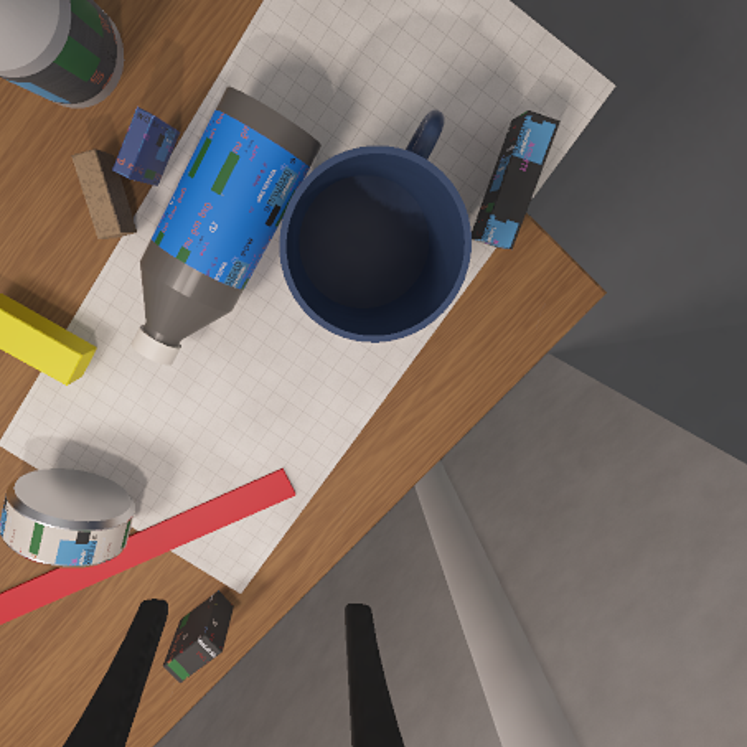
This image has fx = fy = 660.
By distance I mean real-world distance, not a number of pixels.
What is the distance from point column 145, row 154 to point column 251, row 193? about 67mm
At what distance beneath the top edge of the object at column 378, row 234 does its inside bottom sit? about 114mm
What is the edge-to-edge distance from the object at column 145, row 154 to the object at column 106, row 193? about 15mm
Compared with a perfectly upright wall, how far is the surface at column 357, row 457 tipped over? about 89°
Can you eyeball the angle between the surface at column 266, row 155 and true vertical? about 72°
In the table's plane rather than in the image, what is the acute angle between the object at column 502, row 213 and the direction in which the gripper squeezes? about 74°
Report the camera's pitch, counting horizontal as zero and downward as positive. about 77°
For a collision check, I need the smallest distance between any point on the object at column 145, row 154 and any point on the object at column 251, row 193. about 19mm
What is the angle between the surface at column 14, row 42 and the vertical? about 33°
